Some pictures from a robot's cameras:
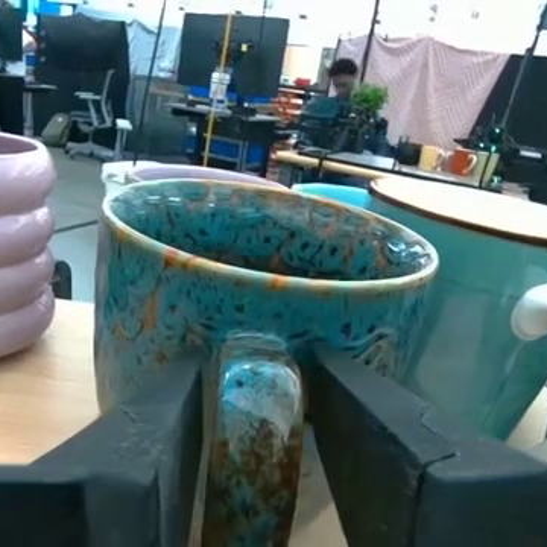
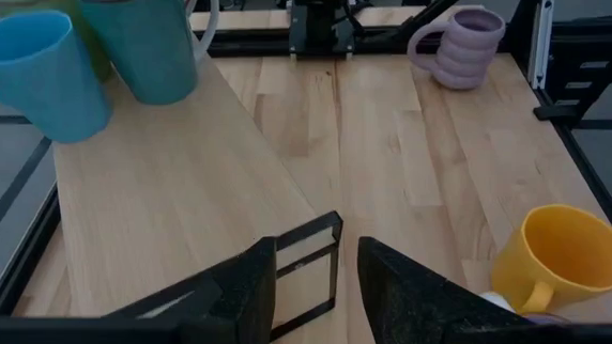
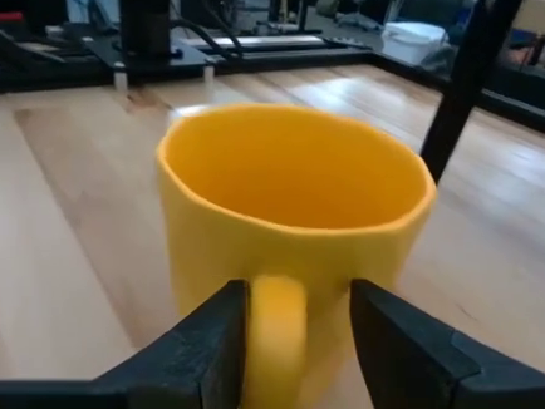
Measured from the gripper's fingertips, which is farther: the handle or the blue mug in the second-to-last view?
blue mug
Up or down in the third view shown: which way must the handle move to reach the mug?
up
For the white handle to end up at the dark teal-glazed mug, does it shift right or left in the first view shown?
left
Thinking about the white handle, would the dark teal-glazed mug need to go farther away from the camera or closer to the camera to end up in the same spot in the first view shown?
farther
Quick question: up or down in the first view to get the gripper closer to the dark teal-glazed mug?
up
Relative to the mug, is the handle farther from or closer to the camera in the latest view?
closer
